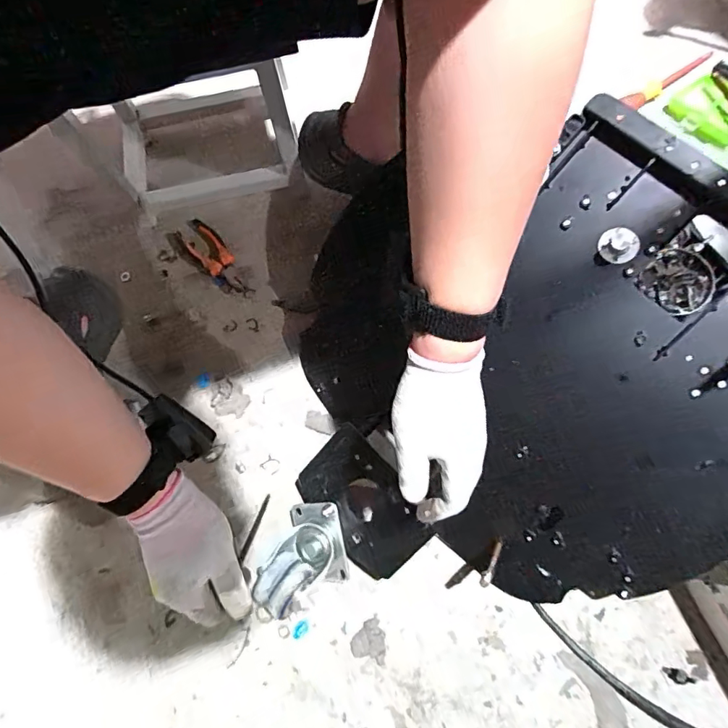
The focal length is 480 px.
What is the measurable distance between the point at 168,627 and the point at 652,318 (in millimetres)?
664

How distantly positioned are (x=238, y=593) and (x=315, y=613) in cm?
20.1

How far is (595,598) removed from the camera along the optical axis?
1.954 feet

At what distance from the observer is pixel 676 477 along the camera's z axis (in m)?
0.52

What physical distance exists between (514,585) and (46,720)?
22.13 inches

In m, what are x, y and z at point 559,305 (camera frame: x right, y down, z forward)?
(0.222, -0.071, 0.554)

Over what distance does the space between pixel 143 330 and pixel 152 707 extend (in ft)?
1.55

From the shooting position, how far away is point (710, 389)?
506 millimetres

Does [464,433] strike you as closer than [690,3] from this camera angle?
Yes

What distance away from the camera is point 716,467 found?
0.51 m

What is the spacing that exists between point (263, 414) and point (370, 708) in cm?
36.8

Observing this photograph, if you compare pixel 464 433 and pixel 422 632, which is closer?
pixel 464 433

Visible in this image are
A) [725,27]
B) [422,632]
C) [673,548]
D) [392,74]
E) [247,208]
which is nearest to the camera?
[392,74]

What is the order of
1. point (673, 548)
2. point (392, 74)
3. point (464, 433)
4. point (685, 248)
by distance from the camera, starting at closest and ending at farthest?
point (464, 433)
point (392, 74)
point (673, 548)
point (685, 248)

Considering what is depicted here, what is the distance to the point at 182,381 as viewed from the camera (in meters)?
0.68

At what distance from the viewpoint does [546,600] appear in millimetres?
574

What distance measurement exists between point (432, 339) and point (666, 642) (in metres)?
0.51

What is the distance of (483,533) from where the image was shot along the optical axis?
1.978ft

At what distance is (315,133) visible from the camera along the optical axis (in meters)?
0.65

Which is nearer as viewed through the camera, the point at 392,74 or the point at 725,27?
the point at 392,74

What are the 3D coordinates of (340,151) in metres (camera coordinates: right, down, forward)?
(-0.032, -0.286, 0.627)

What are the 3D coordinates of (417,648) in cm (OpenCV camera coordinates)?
(6.2, 33.1, 59.4)

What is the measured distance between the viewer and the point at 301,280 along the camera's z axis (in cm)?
70.0
